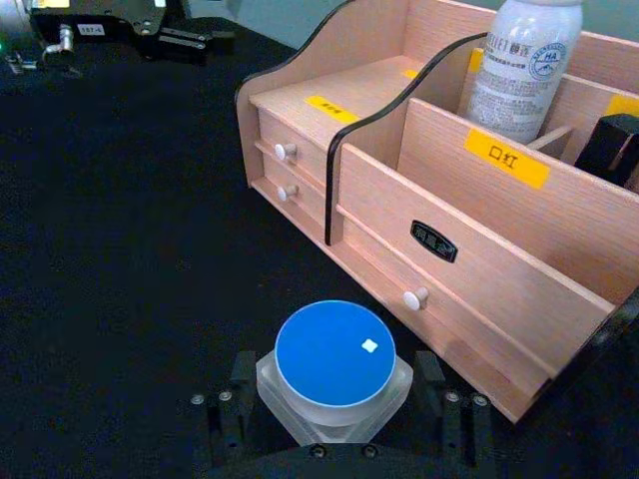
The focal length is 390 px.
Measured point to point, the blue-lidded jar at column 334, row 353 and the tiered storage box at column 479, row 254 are eight centimetres apart.
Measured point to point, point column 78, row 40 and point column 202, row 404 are thirty-three centimetres apart.
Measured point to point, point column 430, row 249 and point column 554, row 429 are eleven centimetres apart.
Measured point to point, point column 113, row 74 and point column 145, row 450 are fifty-four centimetres apart.
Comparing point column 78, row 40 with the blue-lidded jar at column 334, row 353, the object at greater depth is point column 78, row 40.
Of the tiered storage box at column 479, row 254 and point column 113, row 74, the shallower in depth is the tiered storage box at column 479, row 254.
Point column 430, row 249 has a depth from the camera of twenty-one centimetres.
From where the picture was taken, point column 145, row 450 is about twenty centimetres away.
